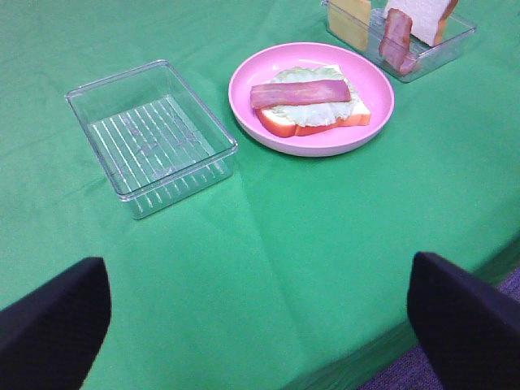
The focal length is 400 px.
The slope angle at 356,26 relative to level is 83 deg.
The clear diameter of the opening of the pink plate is 19.5 centimeters.
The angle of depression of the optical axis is 53 deg.
